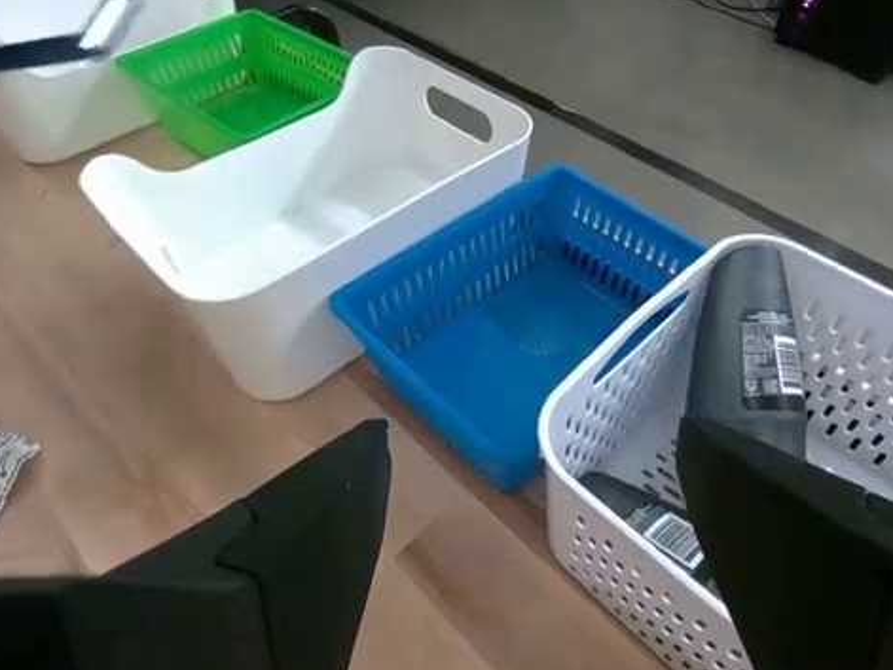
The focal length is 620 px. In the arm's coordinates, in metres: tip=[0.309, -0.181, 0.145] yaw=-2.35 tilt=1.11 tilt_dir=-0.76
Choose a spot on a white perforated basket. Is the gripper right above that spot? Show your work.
White perforated basket: at (854, 429)
Spot straight below the gripper: below the image
Gap right in the image ≈ 0.144 m
Gap up in the image ≈ 0.090 m
Image right, in the arm's axes = (cos(yaw), sin(yaw)) = (cos(-2.35), sin(-2.35)) = (-0.703, -0.711)
Image up, in the arm's axes = (-sin(yaw), cos(yaw)) = (0.711, -0.703)
Move = gap right · image right + gap up · image up = 0.144 · (-0.703, -0.711) + 0.090 · (0.711, -0.703) = (-0.037, -0.166) m
New position = tip + move = (0.309, -0.181) + (-0.037, -0.166) = (0.272, -0.347) m
Distance to move = √((-0.037)² + (-0.166)²) = 0.170 m
Lined up (within 0.02 m)? 0.170 ≥ 0.02, so no
